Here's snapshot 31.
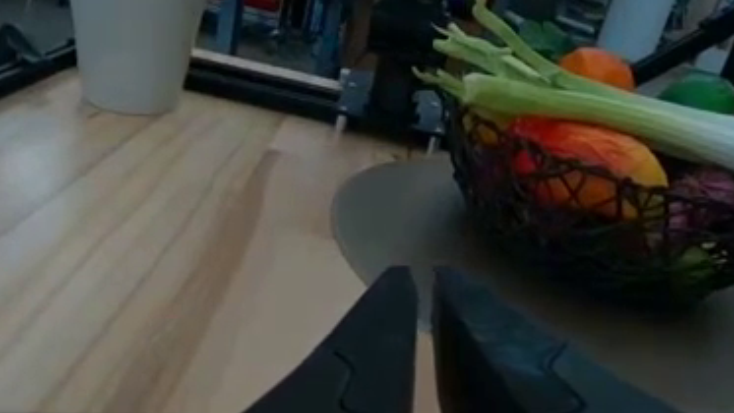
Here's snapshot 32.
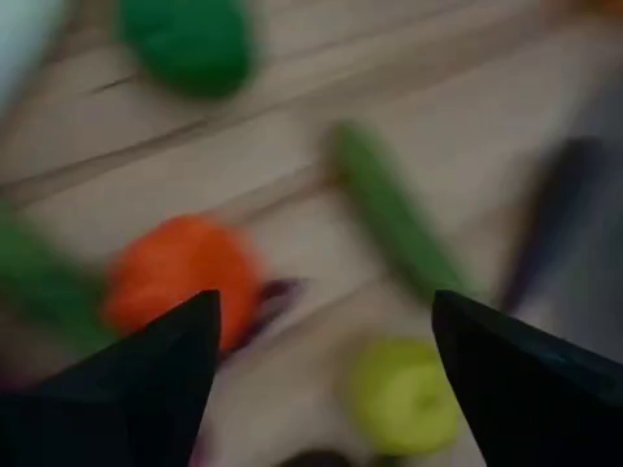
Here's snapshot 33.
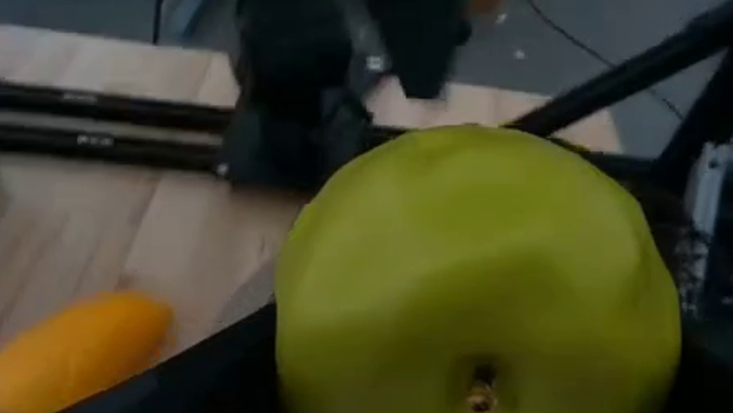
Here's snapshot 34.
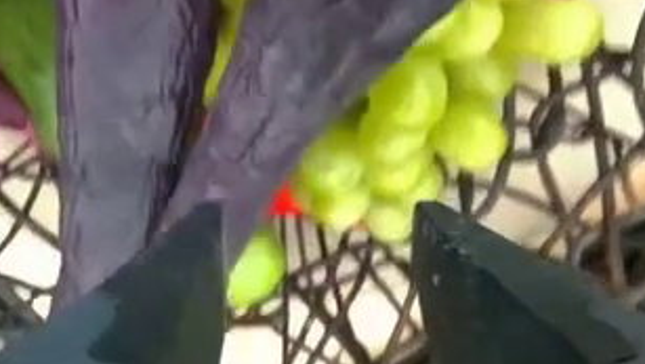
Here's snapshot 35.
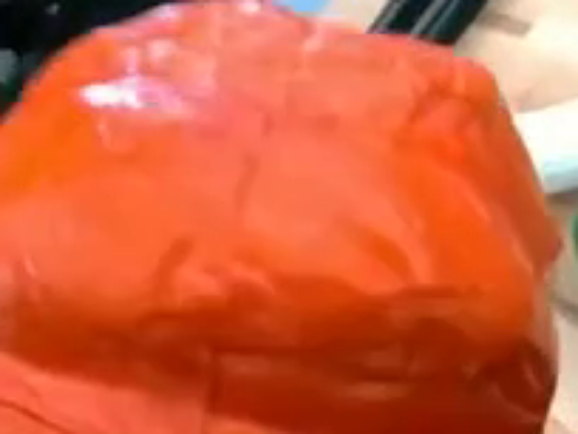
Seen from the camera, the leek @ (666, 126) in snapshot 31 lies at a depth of 45 cm.
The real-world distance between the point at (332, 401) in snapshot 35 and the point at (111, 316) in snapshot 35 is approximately 2 cm.
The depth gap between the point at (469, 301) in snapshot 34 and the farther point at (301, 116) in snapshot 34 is 3 cm.
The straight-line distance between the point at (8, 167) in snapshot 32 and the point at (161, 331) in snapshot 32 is 22 cm.
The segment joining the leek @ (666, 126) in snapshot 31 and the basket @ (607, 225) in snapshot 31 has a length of 9 cm.
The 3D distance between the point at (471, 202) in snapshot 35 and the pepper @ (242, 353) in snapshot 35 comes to 2 cm.
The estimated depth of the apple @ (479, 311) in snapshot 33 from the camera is 7 cm.
